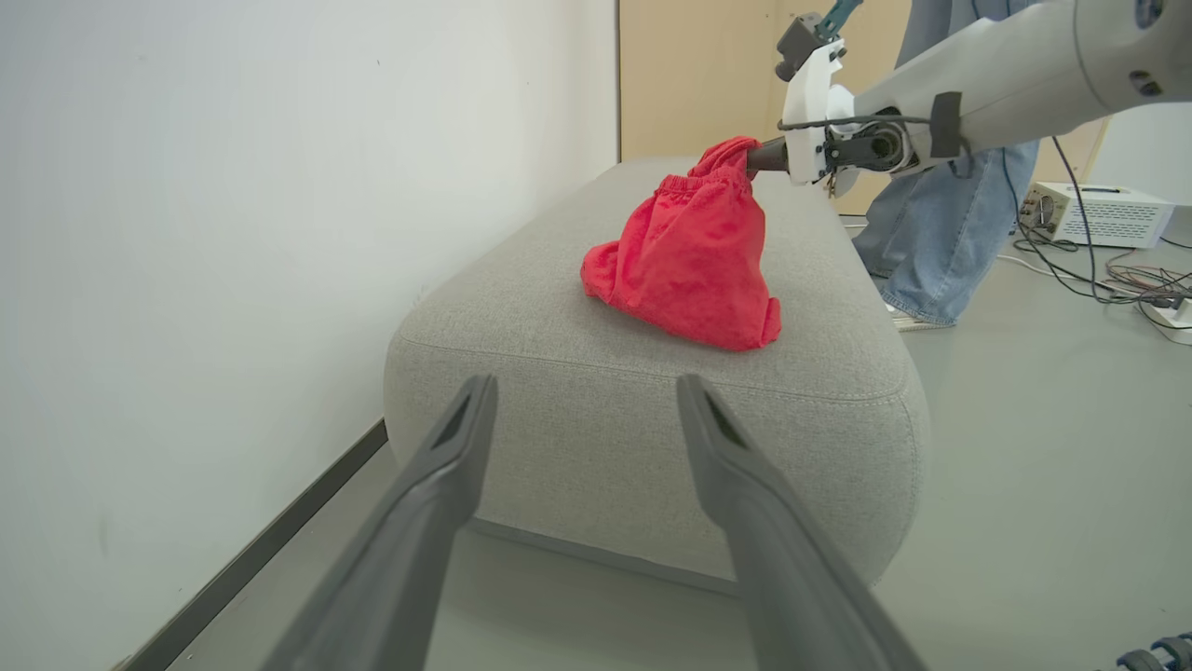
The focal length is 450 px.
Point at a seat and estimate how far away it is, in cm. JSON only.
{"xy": [653, 400], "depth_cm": 41.4}
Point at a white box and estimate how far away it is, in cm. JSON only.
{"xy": [1094, 212], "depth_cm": 152.1}
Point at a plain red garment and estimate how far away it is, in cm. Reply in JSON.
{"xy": [694, 261], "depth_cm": 39.1}
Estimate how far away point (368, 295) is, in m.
0.784
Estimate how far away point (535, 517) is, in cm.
51.8
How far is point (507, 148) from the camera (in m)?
1.118
